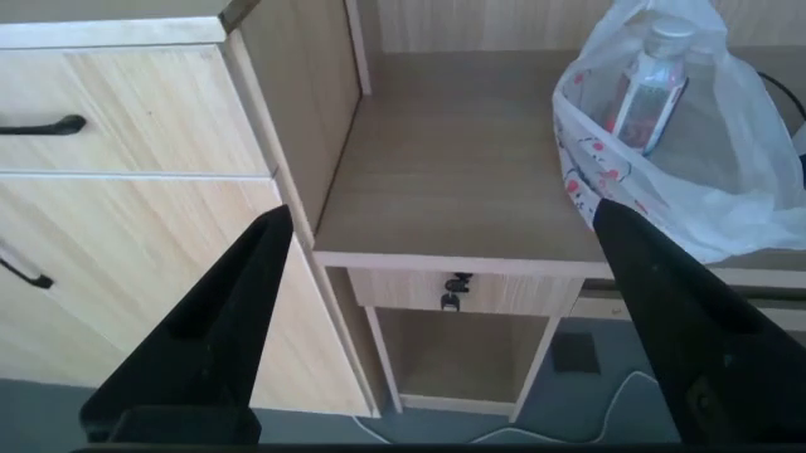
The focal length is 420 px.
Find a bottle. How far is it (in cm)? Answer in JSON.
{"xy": [652, 77], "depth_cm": 37.9}
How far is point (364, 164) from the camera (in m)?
0.541
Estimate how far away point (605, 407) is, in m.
0.951
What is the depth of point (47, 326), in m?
0.707
